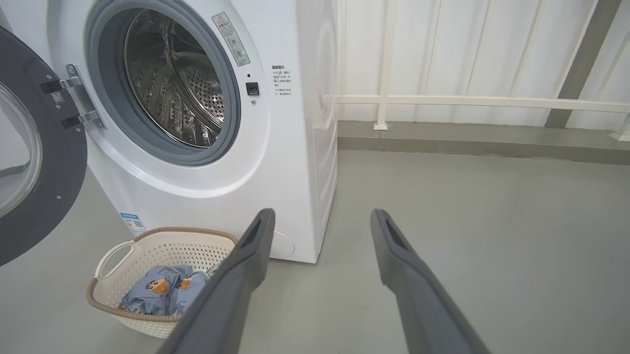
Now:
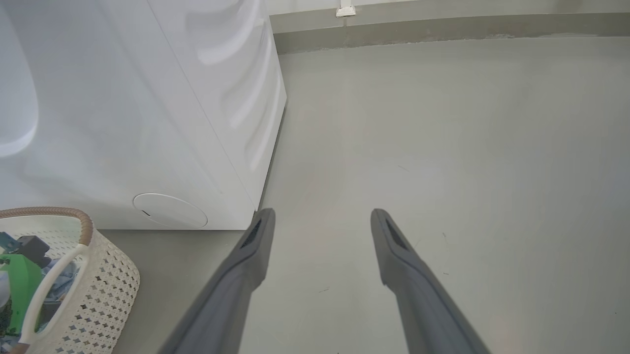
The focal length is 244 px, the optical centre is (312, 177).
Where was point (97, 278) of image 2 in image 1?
hidden
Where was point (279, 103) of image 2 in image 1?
[334, 185]
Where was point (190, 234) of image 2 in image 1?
[273, 263]
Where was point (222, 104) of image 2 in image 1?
[320, 187]
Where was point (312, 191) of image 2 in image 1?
[356, 247]
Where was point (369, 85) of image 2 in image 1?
[396, 180]
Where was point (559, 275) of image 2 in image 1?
[520, 318]
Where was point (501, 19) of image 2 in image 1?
[493, 144]
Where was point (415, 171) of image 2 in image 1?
[426, 243]
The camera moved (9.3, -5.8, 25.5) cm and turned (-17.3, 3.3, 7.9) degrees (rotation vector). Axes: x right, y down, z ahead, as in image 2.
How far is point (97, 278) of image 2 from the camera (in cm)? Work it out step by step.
Same point in image 1: hidden, so can't triangulate
Estimated depth ≈ 29.4 cm
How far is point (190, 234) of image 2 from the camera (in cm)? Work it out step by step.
Same point in image 1: (273, 263)
Lens distortion: small
With the camera's turn undone = (273, 263) rotated by (17.3, -3.3, -7.9) degrees = (268, 192)
Shift in x = 268 − 190 = 78 px
Pixels from centre = 268 − 312 = -44 px
Depth = (focal length × move right − pixels from centre × move ahead) / shift = (244 × 9.3 − (-44) × 25.5) / 78 = (2269.2 − (-1122)) / 78 = 3391.2 / 78 = 43.5 cm
